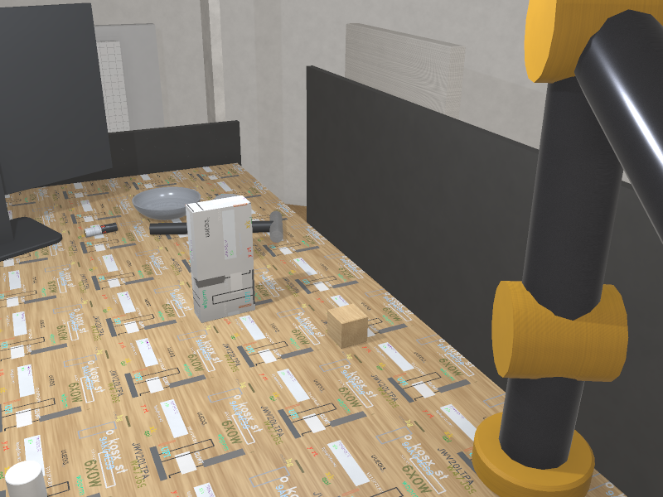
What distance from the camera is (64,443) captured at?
0.80 m

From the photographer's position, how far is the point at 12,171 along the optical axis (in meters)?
1.29

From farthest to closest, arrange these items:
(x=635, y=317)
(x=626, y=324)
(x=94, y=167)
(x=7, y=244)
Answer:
(x=94, y=167), (x=7, y=244), (x=635, y=317), (x=626, y=324)

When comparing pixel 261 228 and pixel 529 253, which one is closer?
pixel 529 253

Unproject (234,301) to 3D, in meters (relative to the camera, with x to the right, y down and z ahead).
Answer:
(-0.157, 0.087, 1.067)

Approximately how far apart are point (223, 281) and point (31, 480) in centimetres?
42.7

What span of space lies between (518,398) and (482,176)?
23.41 inches

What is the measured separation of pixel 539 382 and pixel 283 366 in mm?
395

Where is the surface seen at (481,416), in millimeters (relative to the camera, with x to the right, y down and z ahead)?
(195, 218, 853)

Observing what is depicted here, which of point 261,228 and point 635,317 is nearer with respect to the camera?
point 635,317

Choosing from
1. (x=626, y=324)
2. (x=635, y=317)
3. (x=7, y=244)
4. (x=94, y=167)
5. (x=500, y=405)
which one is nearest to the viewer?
(x=626, y=324)

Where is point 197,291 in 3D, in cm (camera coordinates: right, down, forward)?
(-21.1, 6.7, 103.5)

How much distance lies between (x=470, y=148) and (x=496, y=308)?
57.8 cm

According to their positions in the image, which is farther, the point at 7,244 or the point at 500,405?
the point at 7,244

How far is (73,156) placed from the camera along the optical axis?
138.2 cm

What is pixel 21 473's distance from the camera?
696 mm

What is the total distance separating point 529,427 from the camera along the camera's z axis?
702 millimetres

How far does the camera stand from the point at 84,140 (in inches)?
54.71

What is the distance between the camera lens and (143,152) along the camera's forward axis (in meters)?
1.70

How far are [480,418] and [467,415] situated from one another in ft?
0.05

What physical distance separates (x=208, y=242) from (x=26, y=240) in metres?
0.52

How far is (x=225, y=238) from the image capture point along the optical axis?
1.01 meters

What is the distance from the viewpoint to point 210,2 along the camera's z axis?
2.02 meters
